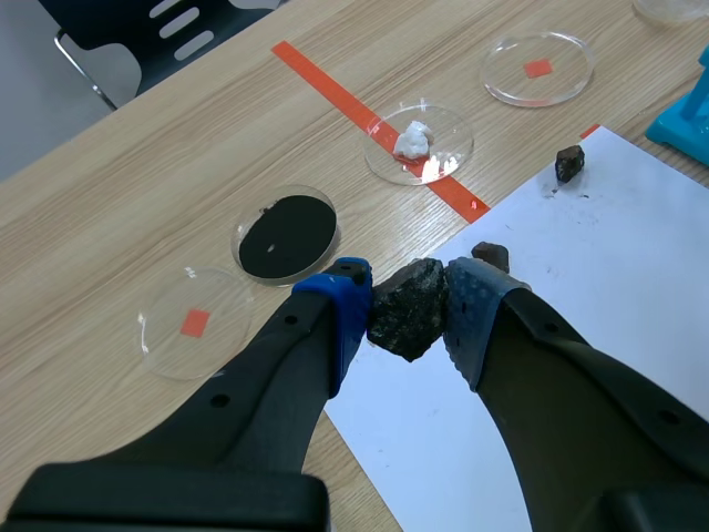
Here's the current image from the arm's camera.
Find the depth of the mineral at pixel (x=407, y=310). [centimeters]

12.7

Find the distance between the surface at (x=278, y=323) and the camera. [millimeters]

100

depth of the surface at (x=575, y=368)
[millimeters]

80

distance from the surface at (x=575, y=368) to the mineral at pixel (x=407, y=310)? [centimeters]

5.4

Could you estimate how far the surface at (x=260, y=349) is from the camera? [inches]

3.5

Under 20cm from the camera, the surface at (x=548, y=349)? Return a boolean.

True

